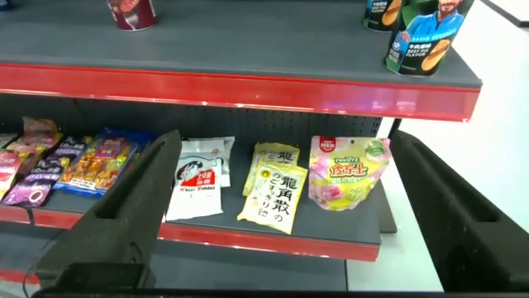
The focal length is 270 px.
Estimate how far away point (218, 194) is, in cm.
69.9
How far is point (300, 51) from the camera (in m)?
0.378
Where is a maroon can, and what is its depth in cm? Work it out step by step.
Position in the image: (133, 12)
Edges: (113, 15), (154, 15)
Span in pixels = 154 − 113 = 41 px
True span ≈ 6.3 cm
Distance from the camera = focal length × true span ÷ span in pixels = 270 × 6.3 ÷ 41 = 41.5 cm
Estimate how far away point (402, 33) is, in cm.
30.7
